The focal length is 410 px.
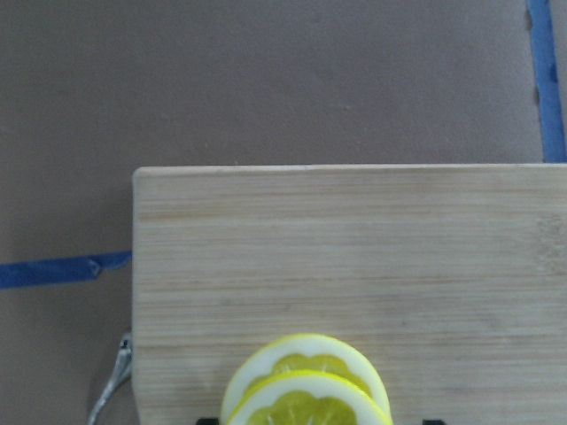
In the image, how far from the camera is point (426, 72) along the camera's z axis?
0.175 metres

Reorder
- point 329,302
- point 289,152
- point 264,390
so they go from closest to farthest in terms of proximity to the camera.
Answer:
point 264,390, point 329,302, point 289,152

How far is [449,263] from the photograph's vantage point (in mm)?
152

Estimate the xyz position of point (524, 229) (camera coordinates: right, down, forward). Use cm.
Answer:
(9.0, 0.7, 15.4)

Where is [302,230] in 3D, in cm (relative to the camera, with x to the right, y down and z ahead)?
(0.7, 0.7, 15.1)

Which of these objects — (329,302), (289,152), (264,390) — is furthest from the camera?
(289,152)

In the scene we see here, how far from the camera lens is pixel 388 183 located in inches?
6.02

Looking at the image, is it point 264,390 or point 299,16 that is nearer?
point 264,390

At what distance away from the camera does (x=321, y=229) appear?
151 mm

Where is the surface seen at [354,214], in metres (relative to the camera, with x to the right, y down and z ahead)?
(0.026, 0.001, 0.152)

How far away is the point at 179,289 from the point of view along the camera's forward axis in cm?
14.8

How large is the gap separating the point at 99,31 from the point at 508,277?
19.1 cm

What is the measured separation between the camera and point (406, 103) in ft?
0.571

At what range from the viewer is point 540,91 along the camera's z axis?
0.176 metres

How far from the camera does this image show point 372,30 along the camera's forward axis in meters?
0.175

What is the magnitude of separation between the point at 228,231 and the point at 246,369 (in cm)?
4.8

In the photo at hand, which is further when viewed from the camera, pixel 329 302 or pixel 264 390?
pixel 329 302

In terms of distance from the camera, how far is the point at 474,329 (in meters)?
0.151

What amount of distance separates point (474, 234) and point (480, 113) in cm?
5.6

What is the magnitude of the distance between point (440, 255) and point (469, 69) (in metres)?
0.084

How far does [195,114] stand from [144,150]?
0.026 metres

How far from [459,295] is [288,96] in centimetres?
10.4

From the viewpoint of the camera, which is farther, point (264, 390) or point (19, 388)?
point (19, 388)
